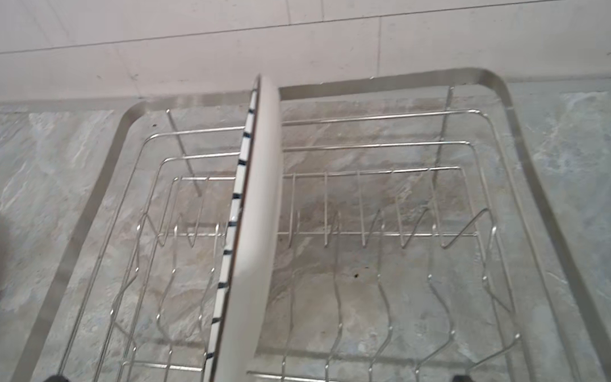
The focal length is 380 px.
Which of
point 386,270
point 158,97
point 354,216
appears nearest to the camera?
point 386,270

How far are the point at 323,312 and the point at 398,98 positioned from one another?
0.244m

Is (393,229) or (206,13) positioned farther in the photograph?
(206,13)

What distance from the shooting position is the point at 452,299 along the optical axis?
326 millimetres

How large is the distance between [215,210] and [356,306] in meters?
0.167

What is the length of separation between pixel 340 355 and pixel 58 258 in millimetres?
306

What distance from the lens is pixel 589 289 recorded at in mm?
323

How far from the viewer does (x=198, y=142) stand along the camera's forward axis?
1.475ft

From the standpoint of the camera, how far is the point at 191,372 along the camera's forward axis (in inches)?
12.23

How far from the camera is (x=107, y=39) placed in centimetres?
46.7

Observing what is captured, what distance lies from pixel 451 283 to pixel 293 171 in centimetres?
17.6

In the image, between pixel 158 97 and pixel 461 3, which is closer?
pixel 461 3

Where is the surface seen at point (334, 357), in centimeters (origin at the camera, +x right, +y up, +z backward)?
(2.0, -12.1, -30.9)

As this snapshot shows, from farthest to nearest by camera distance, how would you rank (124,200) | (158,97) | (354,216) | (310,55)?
(158,97), (310,55), (124,200), (354,216)

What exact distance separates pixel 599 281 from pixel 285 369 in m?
0.245

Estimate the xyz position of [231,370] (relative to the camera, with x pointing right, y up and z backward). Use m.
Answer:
(-0.032, -0.070, -0.159)

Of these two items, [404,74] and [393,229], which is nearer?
[393,229]

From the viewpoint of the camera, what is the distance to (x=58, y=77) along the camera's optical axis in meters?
0.521

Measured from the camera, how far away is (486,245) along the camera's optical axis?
1.141ft

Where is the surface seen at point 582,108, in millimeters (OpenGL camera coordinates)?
(263, 76, -414)

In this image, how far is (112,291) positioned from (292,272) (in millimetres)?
178

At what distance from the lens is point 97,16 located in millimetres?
440

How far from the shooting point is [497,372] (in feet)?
0.973
